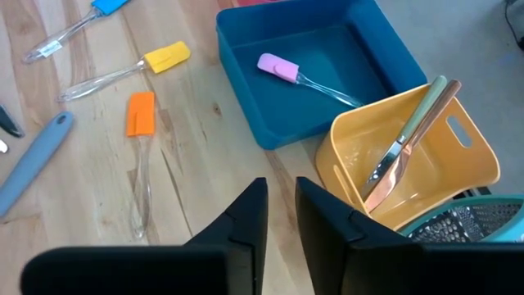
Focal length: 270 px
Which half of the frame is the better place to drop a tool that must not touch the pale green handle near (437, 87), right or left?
Left

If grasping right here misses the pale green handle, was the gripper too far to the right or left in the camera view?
Left

